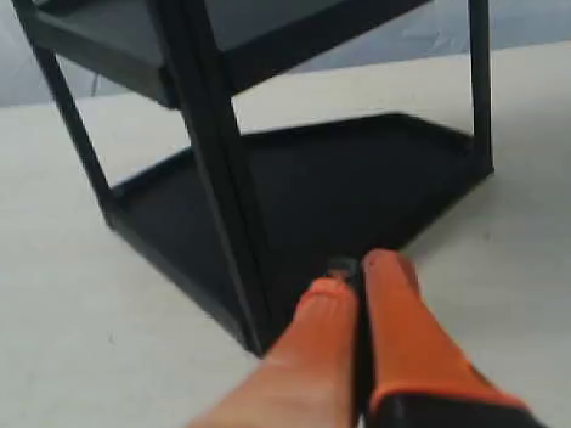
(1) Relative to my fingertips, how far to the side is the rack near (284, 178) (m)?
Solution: 0.064m left.
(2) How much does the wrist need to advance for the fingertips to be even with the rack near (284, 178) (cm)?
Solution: Approx. 35.1cm.
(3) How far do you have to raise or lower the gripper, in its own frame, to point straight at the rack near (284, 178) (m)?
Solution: 0.129m down.
